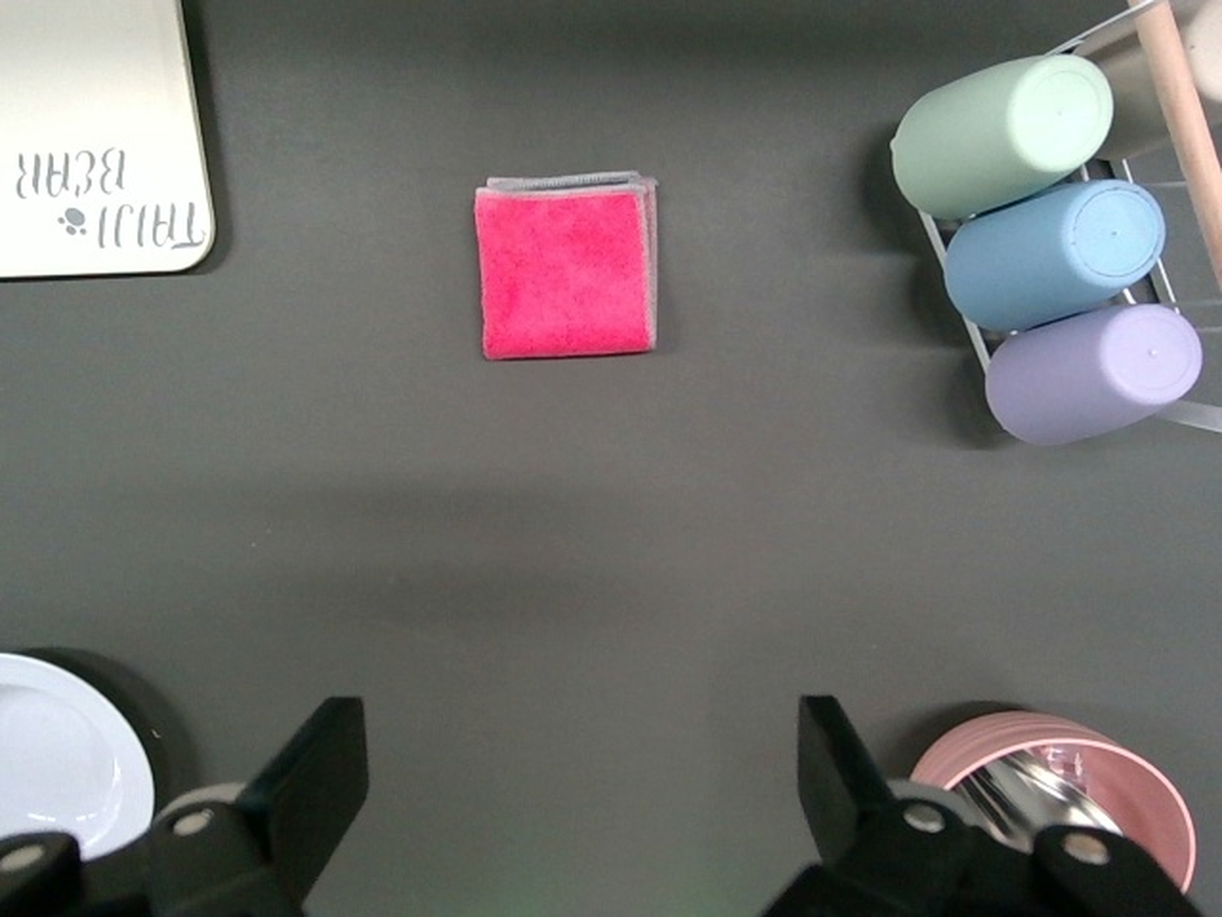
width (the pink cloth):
117 millimetres
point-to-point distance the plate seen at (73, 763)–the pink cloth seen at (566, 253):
593 millimetres
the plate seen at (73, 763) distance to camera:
619 millimetres
